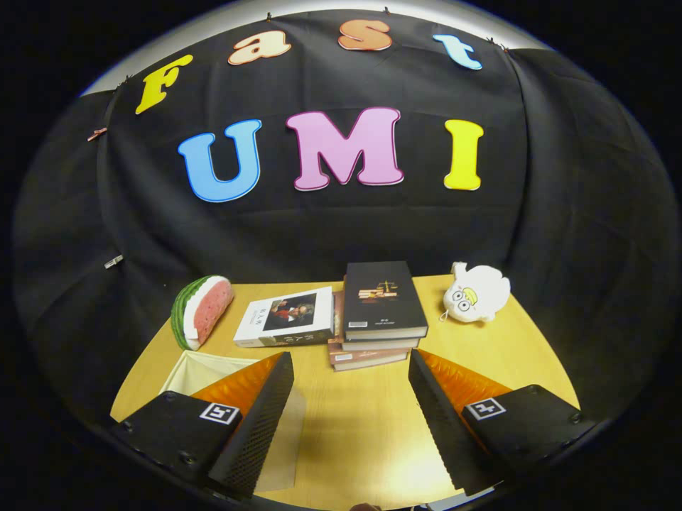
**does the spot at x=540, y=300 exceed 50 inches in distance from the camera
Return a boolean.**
false

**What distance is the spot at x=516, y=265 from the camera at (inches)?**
34.3 inches

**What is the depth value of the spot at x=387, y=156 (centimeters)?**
69.8 centimeters

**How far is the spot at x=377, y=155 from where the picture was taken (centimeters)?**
69.6 centimeters

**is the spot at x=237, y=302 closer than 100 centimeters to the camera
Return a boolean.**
true

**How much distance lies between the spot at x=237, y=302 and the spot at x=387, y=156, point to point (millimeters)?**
759 millimeters

